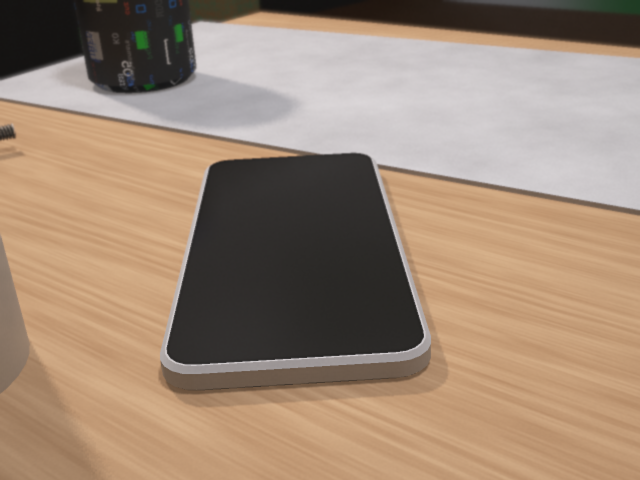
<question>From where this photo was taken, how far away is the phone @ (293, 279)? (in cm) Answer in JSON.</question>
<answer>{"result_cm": 22.8}</answer>
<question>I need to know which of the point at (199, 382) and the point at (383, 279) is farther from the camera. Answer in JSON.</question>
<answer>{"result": "point at (383, 279)"}</answer>
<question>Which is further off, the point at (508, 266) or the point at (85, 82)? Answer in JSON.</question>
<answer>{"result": "point at (85, 82)"}</answer>
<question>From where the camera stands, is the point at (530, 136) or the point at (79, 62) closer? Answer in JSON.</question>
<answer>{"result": "point at (530, 136)"}</answer>
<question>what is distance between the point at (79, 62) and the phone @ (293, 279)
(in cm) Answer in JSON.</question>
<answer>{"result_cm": 36.2}</answer>
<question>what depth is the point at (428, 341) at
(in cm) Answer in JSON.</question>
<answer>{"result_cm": 19.8}</answer>
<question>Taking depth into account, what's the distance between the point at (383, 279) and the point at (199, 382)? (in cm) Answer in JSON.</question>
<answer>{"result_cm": 6.6}</answer>
